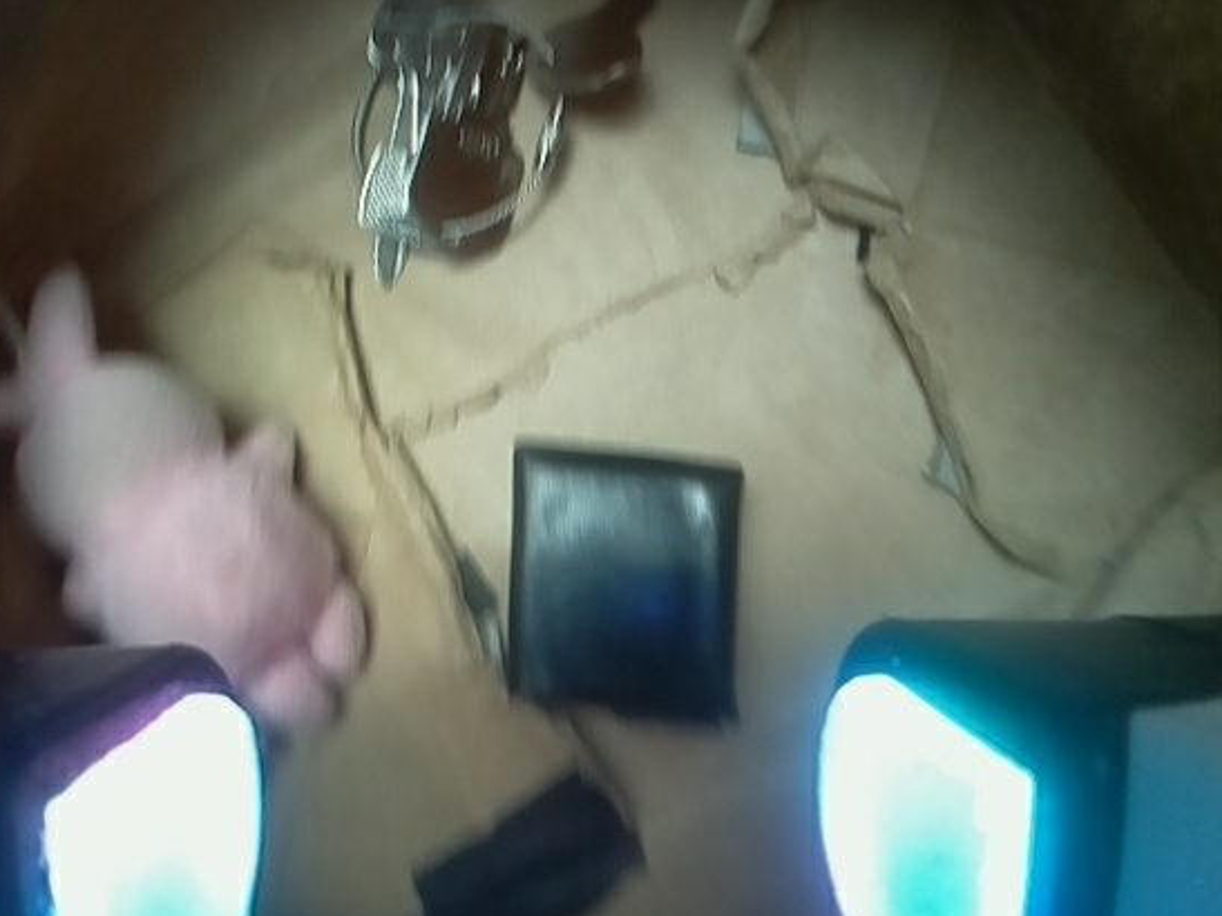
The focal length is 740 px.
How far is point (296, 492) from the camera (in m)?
0.154
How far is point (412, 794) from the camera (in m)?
0.158
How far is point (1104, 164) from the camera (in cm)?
13.9
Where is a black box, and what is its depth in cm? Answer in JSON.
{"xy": [626, 581], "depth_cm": 13.6}
